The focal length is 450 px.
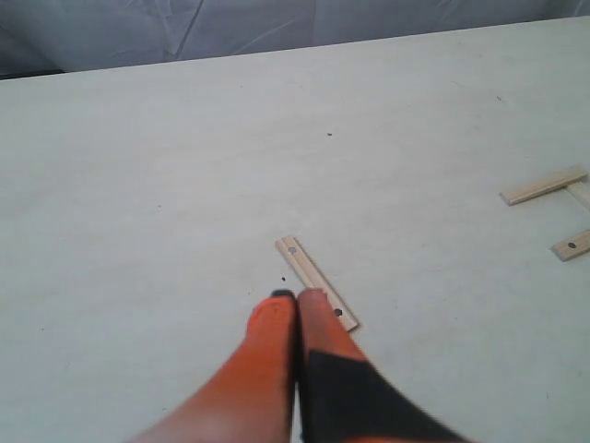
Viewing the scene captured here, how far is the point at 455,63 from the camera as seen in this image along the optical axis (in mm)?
698

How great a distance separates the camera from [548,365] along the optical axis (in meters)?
0.389

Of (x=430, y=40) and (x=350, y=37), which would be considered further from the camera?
(x=350, y=37)

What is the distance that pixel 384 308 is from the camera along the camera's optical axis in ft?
1.352

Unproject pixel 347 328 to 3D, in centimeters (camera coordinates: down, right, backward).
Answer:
(11.0, 4.7, -39.6)

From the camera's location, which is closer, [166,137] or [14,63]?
[166,137]

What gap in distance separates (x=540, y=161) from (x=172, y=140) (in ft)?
1.465

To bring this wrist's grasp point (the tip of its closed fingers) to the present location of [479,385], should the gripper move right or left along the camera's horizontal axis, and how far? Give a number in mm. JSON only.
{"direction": "right", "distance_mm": 150}

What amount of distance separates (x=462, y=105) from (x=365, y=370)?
61.1cm

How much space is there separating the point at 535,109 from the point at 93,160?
575mm

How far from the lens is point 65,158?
0.503m

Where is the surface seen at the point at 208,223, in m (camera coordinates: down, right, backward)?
(0.023, -0.086, -0.460)

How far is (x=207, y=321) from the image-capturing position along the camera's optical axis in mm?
391

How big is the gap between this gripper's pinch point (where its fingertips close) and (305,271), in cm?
31.4

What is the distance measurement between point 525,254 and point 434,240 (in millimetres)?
92

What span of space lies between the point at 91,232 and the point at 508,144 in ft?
1.631

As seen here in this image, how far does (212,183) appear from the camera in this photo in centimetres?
49.7

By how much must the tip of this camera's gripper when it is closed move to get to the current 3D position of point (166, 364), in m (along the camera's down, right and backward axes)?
(0.098, -0.103, -0.245)

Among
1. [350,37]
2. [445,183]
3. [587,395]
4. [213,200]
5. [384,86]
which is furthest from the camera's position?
[350,37]

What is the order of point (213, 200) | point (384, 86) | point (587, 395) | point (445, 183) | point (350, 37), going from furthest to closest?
point (350, 37) > point (384, 86) > point (445, 183) > point (213, 200) > point (587, 395)

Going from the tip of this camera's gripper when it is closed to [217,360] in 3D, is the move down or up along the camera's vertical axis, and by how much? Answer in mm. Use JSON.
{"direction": "down", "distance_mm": 97}

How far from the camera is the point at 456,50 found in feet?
2.375

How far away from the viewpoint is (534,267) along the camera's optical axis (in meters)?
0.455

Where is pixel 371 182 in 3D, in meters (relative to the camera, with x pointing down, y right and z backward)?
(-0.021, 0.088, -0.516)

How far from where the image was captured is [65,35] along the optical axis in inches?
29.04

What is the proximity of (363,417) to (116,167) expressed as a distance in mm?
485

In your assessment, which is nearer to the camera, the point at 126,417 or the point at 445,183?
the point at 126,417
